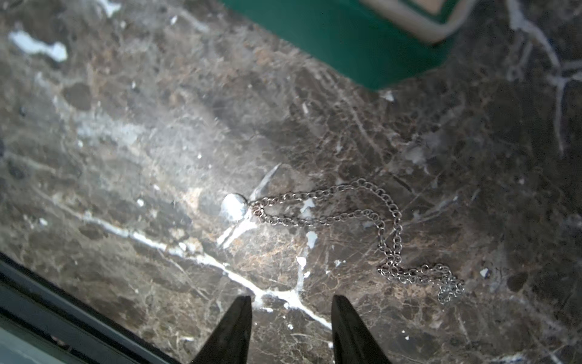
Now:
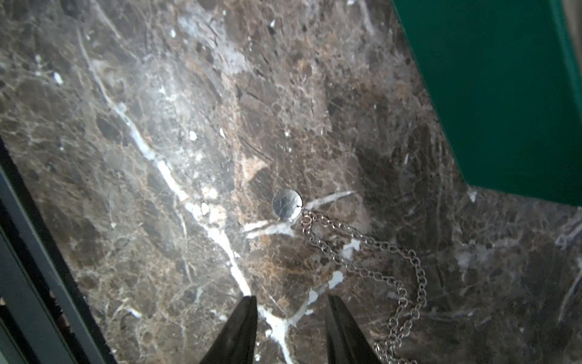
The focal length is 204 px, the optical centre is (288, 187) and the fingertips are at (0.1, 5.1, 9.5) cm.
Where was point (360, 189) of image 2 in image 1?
[283, 158]
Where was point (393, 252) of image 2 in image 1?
[344, 190]
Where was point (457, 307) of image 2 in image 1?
[437, 199]
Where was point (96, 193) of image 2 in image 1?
[113, 277]
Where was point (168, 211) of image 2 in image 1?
[162, 262]
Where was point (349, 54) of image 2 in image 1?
[201, 61]
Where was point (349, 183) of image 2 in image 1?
[271, 160]
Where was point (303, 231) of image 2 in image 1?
[261, 219]
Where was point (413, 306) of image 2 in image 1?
[392, 222]
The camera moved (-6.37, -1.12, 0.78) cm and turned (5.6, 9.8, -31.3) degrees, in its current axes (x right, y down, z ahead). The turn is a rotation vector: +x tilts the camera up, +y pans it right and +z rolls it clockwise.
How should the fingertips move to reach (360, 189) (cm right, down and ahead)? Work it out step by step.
Match in image 1: (283, 158)
Lens distortion: small
Without the rotation = (283, 158) rotated by (-5.6, -9.8, 31.3) degrees = (260, 169)
Shift in x = 260 - 360 = -100 px
Pixels from centre = 260 - 288 = -28 px
Depth = (focal length · move right - pixels from centre · move ahead) / shift = (204 · (-6.37) - (-28) · 0.78) / (-100) = (-1299.48 - (-21.84)) / (-100) = -1277.64 / (-100) = 12.8 cm
Right of the camera = (x - centre x) · depth / focal length = (360 - 288) · 12.8 / 204 = 4.5 cm
Down from the camera = (y - centre y) · depth / focal length = (189 - 187) · 12.8 / 204 = 0.1 cm
Offset = (right, down, depth) - fingertips = (4.5, 0.1, 12.8) - (0.1, 5.1, 9.5) = (4.4, -5.0, 3.3) cm
Would the fingertips close on that exact spot? no
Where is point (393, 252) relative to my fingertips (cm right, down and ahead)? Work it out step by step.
Match in image 1: (344, 190)
Lens distortion: small
Without the rotation = (344, 190) rotated by (-5.6, -9.8, 31.3) degrees = (295, 228)
Shift in x = 295 - 393 = -98 px
Pixels from centre = 295 - 288 = 7 px
Depth = (focal length · move right - pixels from centre · move ahead) / shift = (204 · (-6.37) - 7 · 0.78) / (-98) = (-1299.48 - 5.46) / (-98) = -1304.94 / (-98) = 13.3 cm
Right of the camera ≈ 6.8 cm
Down from the camera ≈ 4.0 cm
Offset = (right, down, depth) - fingertips = (6.8, 4.0, 13.3) - (0.1, 5.1, 9.5) = (6.7, -1.1, 3.8) cm
Would the fingertips close on that exact spot? no
